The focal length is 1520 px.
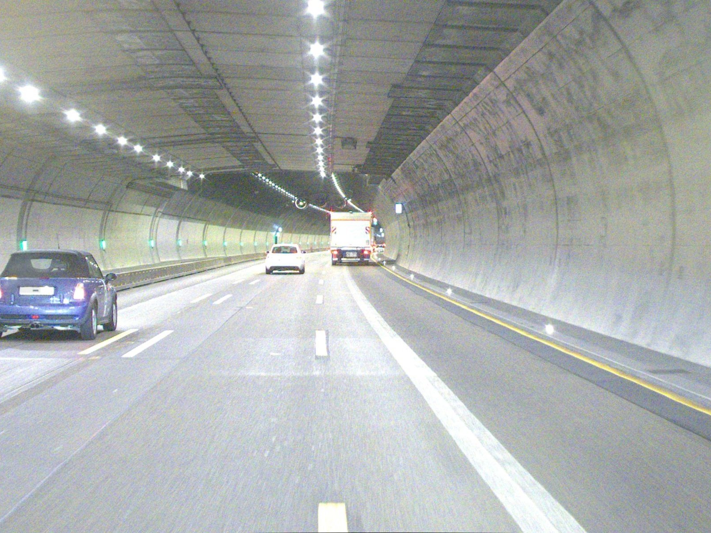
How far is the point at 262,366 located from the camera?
60.2 feet

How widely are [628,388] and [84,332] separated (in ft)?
31.5

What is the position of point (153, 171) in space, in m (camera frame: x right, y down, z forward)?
(-9.83, -4.61, 74.38)

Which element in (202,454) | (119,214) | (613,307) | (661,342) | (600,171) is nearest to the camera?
(202,454)

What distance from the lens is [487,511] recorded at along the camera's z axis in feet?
28.3

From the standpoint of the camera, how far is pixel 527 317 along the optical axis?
28918 mm

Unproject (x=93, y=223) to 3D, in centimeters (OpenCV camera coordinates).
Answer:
(-1195, -194, 6946)

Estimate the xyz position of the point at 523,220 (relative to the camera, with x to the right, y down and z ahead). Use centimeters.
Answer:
(417, -114, 3788)

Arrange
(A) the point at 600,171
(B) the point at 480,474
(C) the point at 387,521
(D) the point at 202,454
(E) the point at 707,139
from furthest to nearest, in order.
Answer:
(A) the point at 600,171, (E) the point at 707,139, (D) the point at 202,454, (B) the point at 480,474, (C) the point at 387,521

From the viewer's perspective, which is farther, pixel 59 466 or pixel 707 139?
pixel 707 139

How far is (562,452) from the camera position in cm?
1109

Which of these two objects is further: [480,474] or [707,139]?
[707,139]

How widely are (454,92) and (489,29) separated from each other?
10.6 meters

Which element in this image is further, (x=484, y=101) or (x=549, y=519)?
(x=484, y=101)

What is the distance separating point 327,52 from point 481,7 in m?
5.58

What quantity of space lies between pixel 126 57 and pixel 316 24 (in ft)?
22.0

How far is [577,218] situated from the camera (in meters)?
29.3

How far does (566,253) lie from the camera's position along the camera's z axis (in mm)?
30548

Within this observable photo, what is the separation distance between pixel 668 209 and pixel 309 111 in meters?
23.7

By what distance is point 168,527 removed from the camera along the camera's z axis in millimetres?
8051

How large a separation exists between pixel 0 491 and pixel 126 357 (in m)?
10.4

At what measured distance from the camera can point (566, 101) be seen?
2680 centimetres

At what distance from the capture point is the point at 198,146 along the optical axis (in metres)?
60.0
